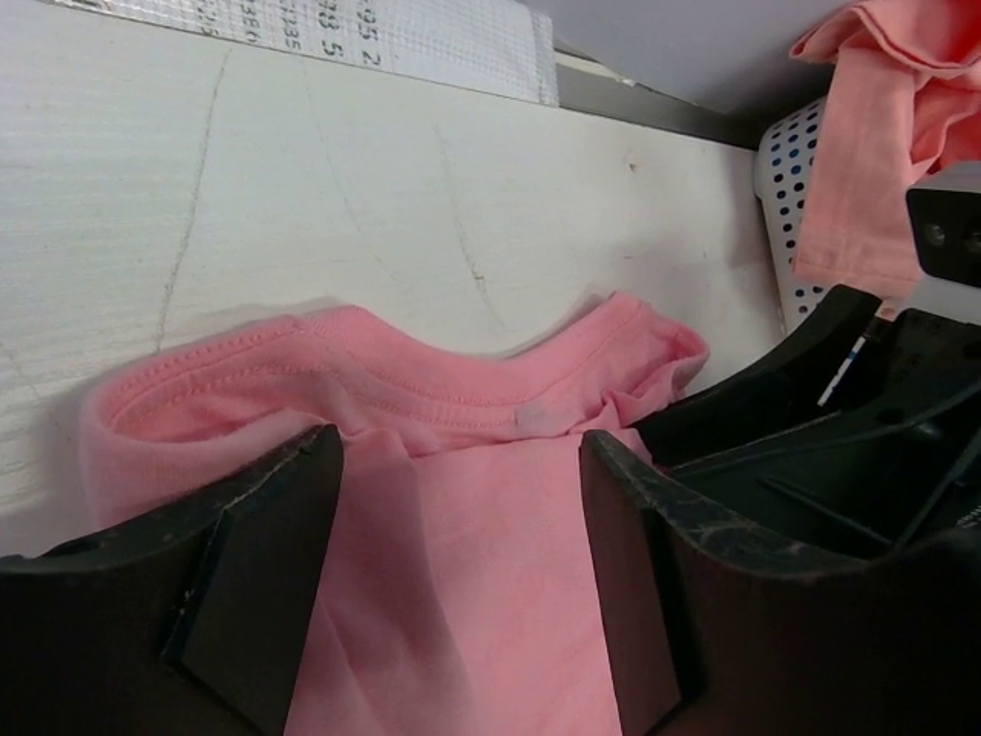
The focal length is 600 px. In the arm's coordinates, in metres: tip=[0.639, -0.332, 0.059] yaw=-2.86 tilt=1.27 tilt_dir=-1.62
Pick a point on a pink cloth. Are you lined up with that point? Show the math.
Pink cloth: pixel (454, 627)
Going straight down, the gripper lands at: (408, 447)
Error right in the picture ≈ 0.022 m
Error up in the picture ≈ -0.048 m
Picture right, in the arm's axes = (cos(yaw), sin(yaw)) = (cos(-2.86), sin(-2.86)) = (-0.961, -0.278)
Picture up, in the arm's axes = (-sin(yaw), cos(yaw)) = (0.278, -0.961)
Move = error right * picture right + error up * picture up = 0.022 * (-0.961, -0.278) + (-0.048) * (0.278, -0.961) = (-0.034, 0.040) m
New position = tip + move = (0.639, -0.332) + (-0.034, 0.040) = (0.605, -0.292) m
Length of the move = sqrt((-0.034)^2 + 0.040^2) = 0.052 m
Lined up (within 0.02 m)? 0.052 >= 0.02, so no
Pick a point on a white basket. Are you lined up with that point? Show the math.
White basket: pixel (785, 161)
Going straight down, the gripper lands at: (408, 447)
Error right in the picture ≈ 0.279 m
Error up in the picture ≈ 0.208 m
Picture right, in the arm's axes = (cos(yaw), sin(yaw)) = (cos(-2.86), sin(-2.86)) = (-0.961, -0.278)
Picture up, in the arm's axes = (-sin(yaw), cos(yaw)) = (0.278, -0.961)
Move = error right * picture right + error up * picture up = 0.279 * (-0.961, -0.278) + 0.208 * (0.278, -0.961) = (-0.210, -0.277) m
New position = tip + move = (0.639, -0.332) + (-0.210, -0.277) = (0.429, -0.609) m
Length of the move = sqrt((-0.210)^2 + (-0.277)^2) = 0.348 m
Lined up (within 0.02 m)? 0.348 >= 0.02, so no
